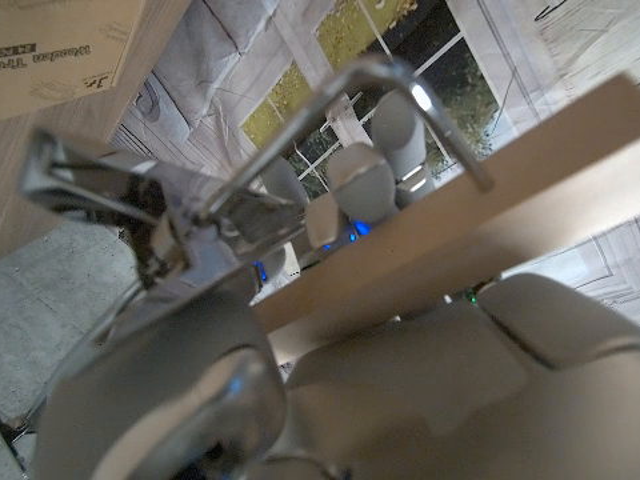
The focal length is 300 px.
How big is the depth gap between the surface at column 320, row 143 and the surface at column 607, row 74? Answer: The surface at column 320, row 143 is farther by 18.8 centimetres.
Measure the straight-line distance from the surface at column 554, row 31 to the surface at column 32, row 94. Answer: About 47.7 centimetres.
Not the pixel distance, the real one: how far is the surface at column 607, row 74 from the surface at column 70, row 116? Answer: 68.8 centimetres or so.
From where this photo was taken, how far away is the surface at column 296, row 143? Answer: It's about 48.7 centimetres away.
distance the surface at column 296, row 143 and the surface at column 320, row 143 Answer: Looks like 4.6 centimetres.
What's the distance from my viewpoint to the surface at column 32, row 94? Answer: The surface at column 32, row 94 sits about 27.5 centimetres away.
Would the surface at column 70, row 116 be more than 30 centimetres from the camera in this shot? (Y/N) Answer: Y.
